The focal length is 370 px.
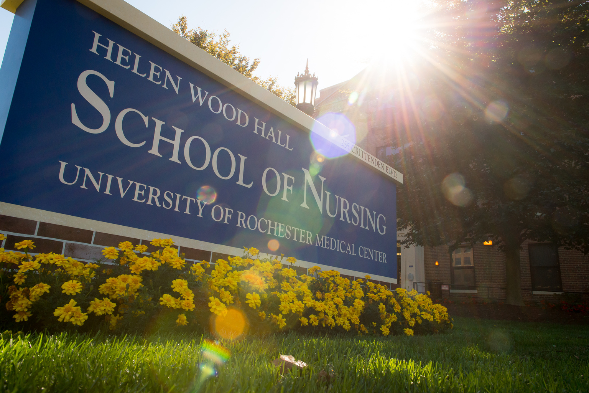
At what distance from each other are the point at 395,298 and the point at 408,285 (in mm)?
16031

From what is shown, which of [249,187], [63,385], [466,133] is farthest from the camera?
[466,133]

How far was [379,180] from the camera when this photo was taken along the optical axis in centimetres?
760

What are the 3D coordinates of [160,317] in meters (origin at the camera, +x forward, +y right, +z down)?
(2.63, -0.94, 0.85)

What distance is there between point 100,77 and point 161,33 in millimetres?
848

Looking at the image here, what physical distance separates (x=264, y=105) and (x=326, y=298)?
2619mm

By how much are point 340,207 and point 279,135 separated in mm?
1760

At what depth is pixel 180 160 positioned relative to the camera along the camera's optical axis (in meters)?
3.99

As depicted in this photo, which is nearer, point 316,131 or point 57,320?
point 57,320

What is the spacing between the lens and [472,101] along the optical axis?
12.3 meters

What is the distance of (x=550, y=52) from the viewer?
1148 centimetres

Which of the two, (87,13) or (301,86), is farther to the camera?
(301,86)

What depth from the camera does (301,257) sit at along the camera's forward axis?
5309mm

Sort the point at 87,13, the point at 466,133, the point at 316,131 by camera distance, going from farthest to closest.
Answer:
1. the point at 466,133
2. the point at 316,131
3. the point at 87,13

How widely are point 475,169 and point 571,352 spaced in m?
9.76

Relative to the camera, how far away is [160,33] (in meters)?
3.90

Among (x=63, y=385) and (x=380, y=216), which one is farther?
(x=380, y=216)

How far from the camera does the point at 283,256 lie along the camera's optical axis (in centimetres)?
501

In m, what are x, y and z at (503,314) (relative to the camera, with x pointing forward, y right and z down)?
(12.20, 6.82, 3.85)

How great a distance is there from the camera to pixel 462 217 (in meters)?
13.4

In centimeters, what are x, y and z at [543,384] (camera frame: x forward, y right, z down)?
(212, 141, 106)

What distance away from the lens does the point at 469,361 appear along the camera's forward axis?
2832mm

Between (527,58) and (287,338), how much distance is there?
12.5m
